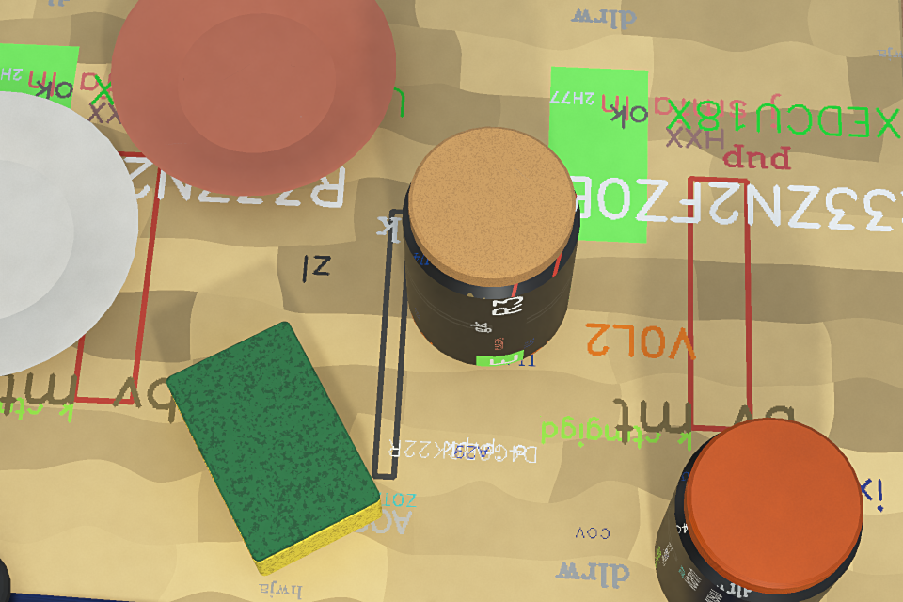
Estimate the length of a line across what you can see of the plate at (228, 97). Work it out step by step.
Physical size ≈ 15.7 cm
Opposite edges: (113, 97), (390, 97)
Size in the image = 390 - 113 = 277 px
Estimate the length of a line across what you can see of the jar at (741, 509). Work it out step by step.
Physical size ≈ 9.1 cm
Opposite edges: (667, 509), (863, 509)
Size in the image = 863 - 667 = 196 px
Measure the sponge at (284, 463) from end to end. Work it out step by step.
Physical size ≈ 11.5 cm
Opposite edges: (227, 348), (325, 545)
Size in the image = sqrt((325 - 227)^2 + (545 - 348)^2) = 220 px
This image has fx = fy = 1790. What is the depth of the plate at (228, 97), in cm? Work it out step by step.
Distance from the camera = focal length * physical size / size in the image = 1790 * 15.7 / 277 = 101.5 cm
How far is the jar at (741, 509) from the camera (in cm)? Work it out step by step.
Distance from the camera = focal length * physical size / size in the image = 1790 * 9.1 / 196 = 83.1 cm
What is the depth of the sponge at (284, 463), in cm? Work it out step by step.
Distance from the camera = focal length * physical size / size in the image = 1790 * 11.5 / 220 = 93.6 cm
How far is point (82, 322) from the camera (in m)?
0.97
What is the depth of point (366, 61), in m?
1.03
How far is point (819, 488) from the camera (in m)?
0.82
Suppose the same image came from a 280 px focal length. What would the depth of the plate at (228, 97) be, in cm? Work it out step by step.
Distance from the camera = focal length * physical size / size in the image = 280 * 15.7 / 277 = 15.9 cm
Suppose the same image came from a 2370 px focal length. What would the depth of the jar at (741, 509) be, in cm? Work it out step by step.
Distance from the camera = focal length * physical size / size in the image = 2370 * 9.1 / 196 = 110.0 cm
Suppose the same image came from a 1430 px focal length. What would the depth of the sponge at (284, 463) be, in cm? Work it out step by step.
Distance from the camera = focal length * physical size / size in the image = 1430 * 11.5 / 220 = 74.8 cm
